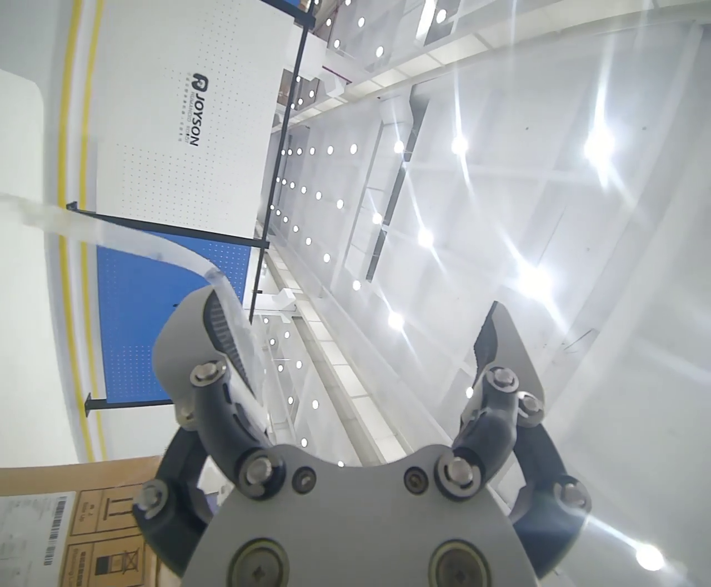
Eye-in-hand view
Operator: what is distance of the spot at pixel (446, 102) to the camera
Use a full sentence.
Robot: Relative to the camera, the spot at pixel (446, 102) sits at a depth of 712.0 cm.
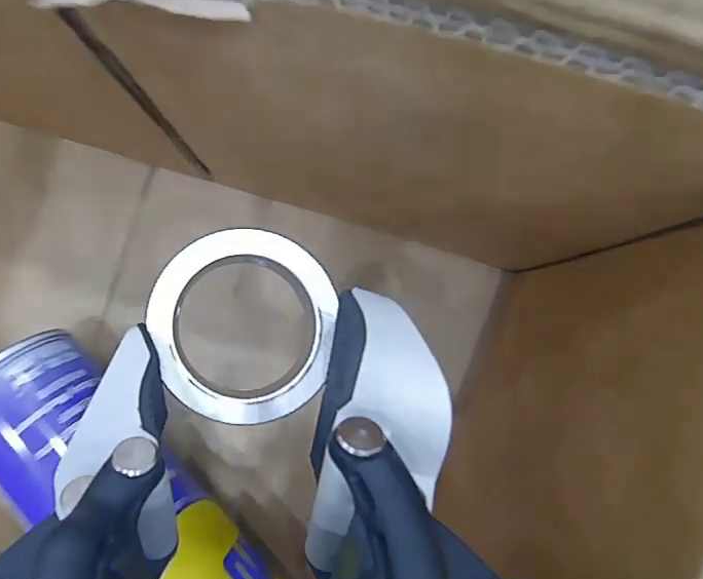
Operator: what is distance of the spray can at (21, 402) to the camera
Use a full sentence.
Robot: Relative to the camera, the spray can at (21, 402) sits at a depth of 17.5 cm.
